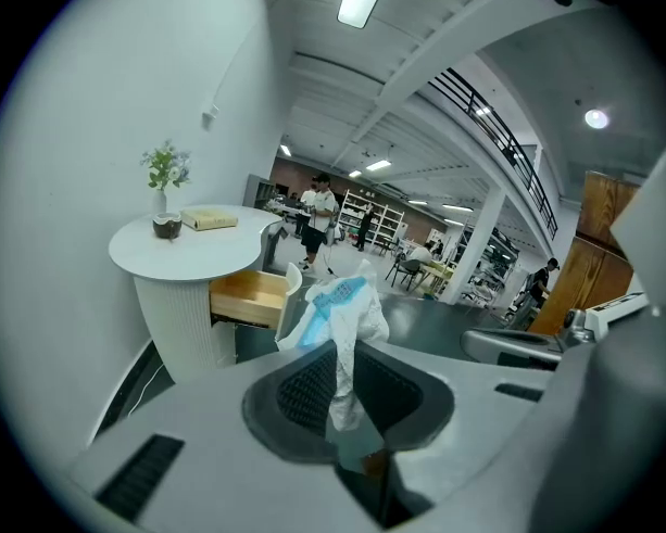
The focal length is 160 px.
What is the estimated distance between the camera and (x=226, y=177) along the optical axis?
112.0 cm

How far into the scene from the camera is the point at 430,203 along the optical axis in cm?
459.5

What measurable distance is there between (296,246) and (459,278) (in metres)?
3.48

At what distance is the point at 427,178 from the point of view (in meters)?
3.37

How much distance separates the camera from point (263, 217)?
42.19 inches

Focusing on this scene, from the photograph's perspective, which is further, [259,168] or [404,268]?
[404,268]

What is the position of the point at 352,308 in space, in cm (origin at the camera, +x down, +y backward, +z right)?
(2.8, -10.7, 1.3)

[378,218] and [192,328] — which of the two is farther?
[378,218]

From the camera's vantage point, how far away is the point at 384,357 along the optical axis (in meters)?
0.08

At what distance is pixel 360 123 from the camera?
7.761ft

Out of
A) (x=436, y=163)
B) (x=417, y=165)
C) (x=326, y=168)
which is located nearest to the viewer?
(x=436, y=163)

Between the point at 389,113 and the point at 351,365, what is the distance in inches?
119.55

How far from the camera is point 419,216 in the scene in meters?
4.96

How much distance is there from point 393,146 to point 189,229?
3.78 meters

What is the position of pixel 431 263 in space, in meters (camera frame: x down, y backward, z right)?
(-0.073, -3.698, 2.461)

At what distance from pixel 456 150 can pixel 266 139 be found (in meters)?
2.55

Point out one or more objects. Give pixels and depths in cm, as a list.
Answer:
- crumpled white-blue wrapper [340,312]: 10.5 cm

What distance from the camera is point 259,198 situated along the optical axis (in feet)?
6.10
